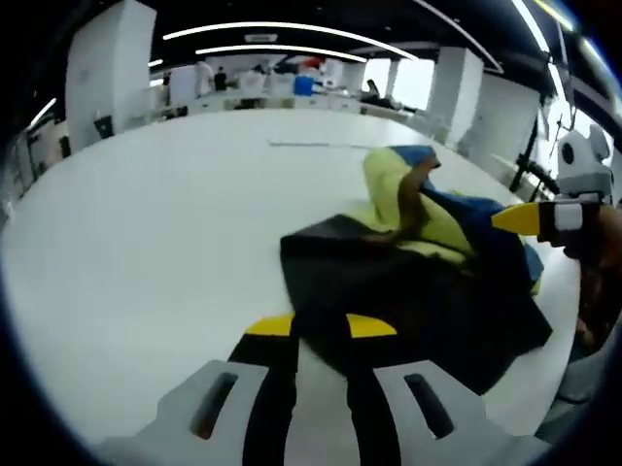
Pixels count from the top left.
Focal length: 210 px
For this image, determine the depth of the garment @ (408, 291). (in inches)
Roughly 5.2 in
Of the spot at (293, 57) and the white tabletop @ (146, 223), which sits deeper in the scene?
The spot at (293, 57)
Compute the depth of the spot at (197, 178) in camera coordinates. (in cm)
Roughly 26.5 cm
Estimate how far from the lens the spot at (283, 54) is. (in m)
Roughly 4.324 m
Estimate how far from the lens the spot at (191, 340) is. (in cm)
Roughly 9.9 cm
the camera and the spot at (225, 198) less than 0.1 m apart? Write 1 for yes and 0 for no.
0
